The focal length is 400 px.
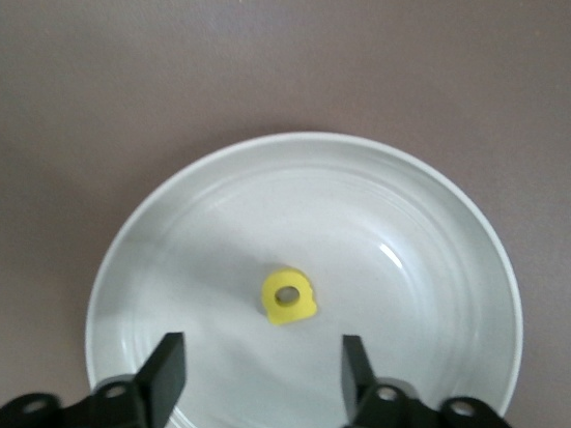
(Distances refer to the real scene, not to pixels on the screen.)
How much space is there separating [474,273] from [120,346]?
0.17 meters

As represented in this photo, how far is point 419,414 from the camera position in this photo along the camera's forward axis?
4.36 inches

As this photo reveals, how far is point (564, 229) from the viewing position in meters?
0.20

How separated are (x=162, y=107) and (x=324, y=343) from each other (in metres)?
0.14

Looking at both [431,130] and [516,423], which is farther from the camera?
[516,423]

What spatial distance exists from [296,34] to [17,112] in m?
0.14

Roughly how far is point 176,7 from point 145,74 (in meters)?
0.03

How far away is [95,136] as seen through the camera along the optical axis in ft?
0.62

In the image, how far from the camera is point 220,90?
7.35 inches

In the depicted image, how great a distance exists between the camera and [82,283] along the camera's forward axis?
0.20 meters

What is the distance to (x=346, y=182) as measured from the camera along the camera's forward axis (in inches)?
7.34

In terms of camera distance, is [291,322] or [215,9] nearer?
[215,9]

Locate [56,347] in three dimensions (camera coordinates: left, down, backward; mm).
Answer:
(116, 68, -205)

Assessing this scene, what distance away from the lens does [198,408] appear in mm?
206

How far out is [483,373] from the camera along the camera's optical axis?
19.4 centimetres

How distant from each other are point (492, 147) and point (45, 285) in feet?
0.76

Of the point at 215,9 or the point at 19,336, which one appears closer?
the point at 215,9

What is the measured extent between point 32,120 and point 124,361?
121 millimetres

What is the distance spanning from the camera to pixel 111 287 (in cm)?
17.8

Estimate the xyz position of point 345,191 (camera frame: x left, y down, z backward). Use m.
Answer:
(-0.028, -0.011, -0.188)

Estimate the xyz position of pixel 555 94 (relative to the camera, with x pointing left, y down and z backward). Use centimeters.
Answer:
(-13.2, -5.8, -19.1)
